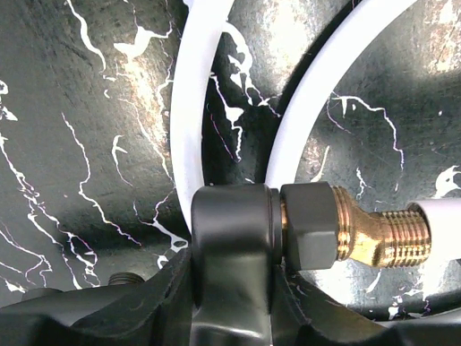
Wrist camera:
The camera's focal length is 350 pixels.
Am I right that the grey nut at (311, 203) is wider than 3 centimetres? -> no
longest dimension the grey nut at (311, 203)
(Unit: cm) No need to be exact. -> 3
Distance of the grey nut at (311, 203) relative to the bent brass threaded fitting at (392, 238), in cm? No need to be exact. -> 3
